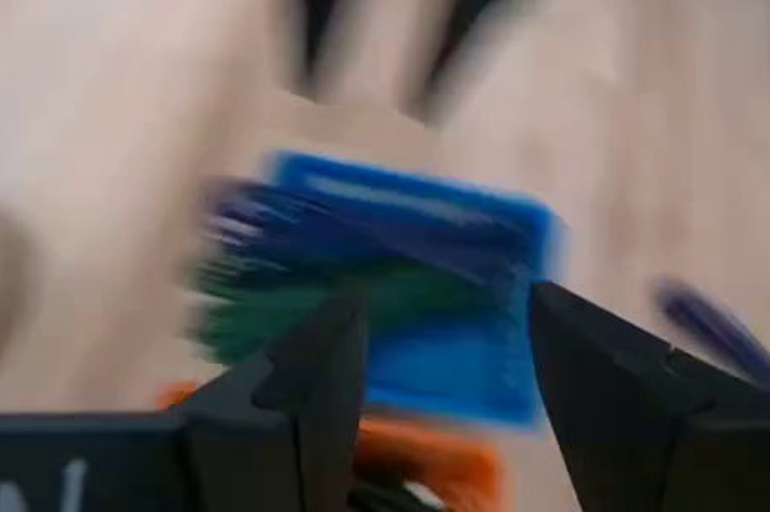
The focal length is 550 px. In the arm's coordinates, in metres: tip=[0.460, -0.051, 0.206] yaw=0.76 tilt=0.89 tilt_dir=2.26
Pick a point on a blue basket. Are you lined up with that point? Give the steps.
Blue basket: pixel (452, 369)
Going straight down, the gripper lands at: (397, 432)
Gap right in the image ≈ 0.035 m
Gap up in the image ≈ 0.041 m
Image right, in the arm's axes = (cos(yaw), sin(yaw)) = (cos(0.76), sin(0.76)) = (0.725, 0.689)
Image up, in the arm's axes = (-sin(yaw), cos(yaw)) = (-0.689, 0.725)
Move = gap right × image right + gap up × image up = 0.035 × (0.725, 0.689) + 0.041 × (-0.689, 0.725) = (-0.003, 0.054) m
Target = tip + move = (0.460, -0.051) + (-0.003, 0.054) = (0.457, 0.003) m
Length of the move = √((-0.003)² + 0.054²) = 0.054 m
Lined up (within 0.02 m)? 0.054 ≥ 0.02, so no
